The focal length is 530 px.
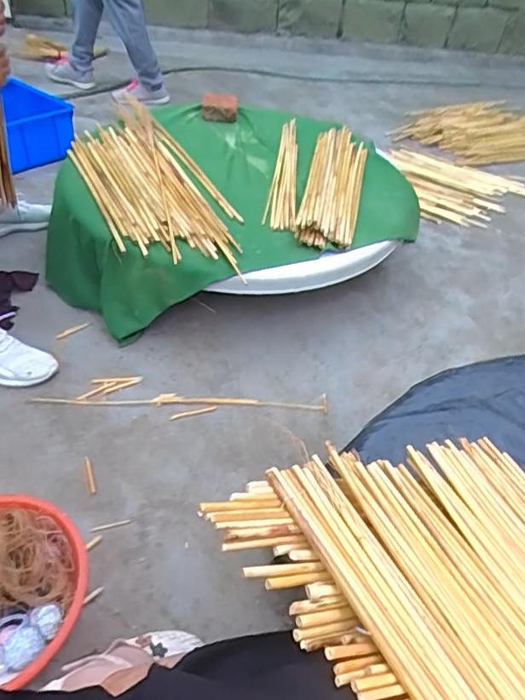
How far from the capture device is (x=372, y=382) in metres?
1.199

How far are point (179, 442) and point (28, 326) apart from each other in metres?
0.503

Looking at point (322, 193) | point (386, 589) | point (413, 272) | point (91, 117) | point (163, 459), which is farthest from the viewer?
point (91, 117)

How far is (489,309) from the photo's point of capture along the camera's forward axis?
145.4cm

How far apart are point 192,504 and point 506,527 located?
520 millimetres

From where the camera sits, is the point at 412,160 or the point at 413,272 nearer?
the point at 413,272

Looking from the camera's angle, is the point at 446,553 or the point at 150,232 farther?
the point at 150,232

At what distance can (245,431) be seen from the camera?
1.048 m

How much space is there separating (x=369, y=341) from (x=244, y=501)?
869 millimetres

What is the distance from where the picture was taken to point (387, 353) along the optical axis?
1283 mm

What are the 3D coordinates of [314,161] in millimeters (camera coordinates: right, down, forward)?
(148, -532, 1480)

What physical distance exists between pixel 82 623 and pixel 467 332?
3.598 ft

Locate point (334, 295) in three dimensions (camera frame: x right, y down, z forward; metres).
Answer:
(0.199, -0.152, 1.449)

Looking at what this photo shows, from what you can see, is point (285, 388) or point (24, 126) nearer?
point (285, 388)

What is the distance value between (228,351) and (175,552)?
0.491m

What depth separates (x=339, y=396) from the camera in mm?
1150

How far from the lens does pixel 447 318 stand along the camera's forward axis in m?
1.407

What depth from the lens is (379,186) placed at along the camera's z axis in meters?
1.451

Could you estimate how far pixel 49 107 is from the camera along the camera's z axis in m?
1.871

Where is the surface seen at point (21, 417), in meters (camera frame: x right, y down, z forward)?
(-0.466, 0.131, 1.017)

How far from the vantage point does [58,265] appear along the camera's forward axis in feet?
4.455

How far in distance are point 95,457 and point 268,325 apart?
0.540 m

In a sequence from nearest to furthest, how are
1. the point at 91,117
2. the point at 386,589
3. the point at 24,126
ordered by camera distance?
the point at 386,589, the point at 24,126, the point at 91,117
